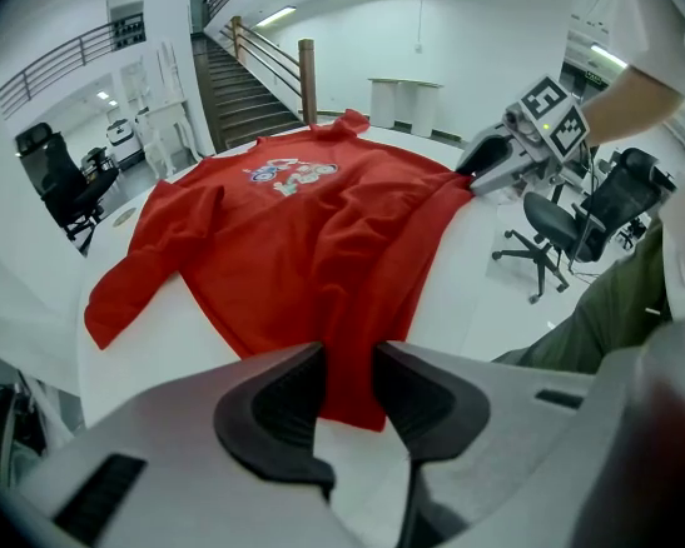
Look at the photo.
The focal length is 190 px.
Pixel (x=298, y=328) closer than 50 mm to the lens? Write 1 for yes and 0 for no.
0
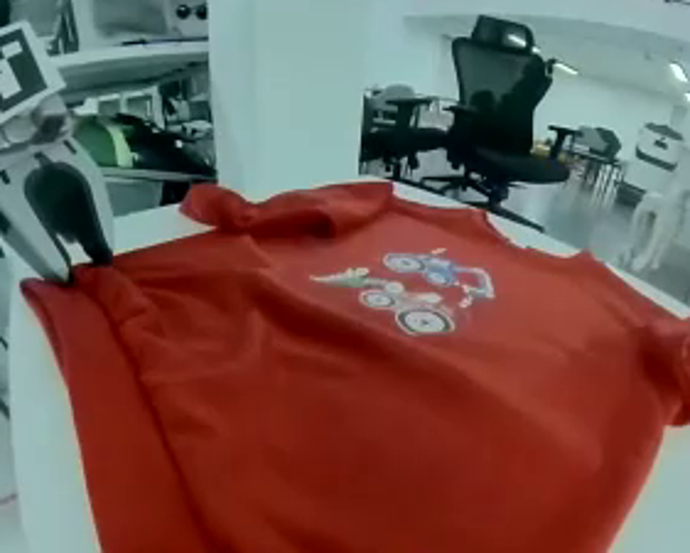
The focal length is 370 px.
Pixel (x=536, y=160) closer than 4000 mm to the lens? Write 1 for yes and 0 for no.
1
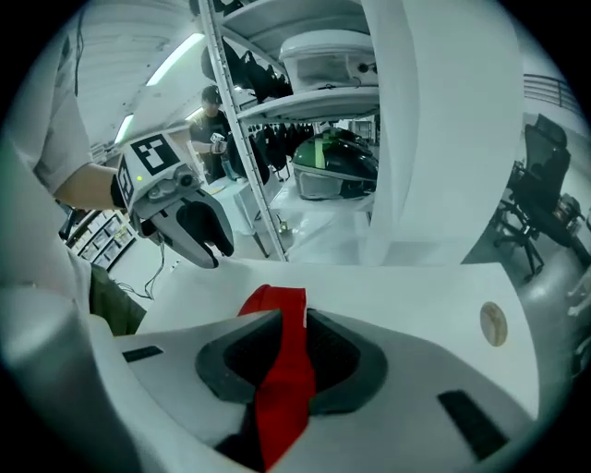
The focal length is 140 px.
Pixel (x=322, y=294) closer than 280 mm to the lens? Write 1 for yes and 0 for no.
1
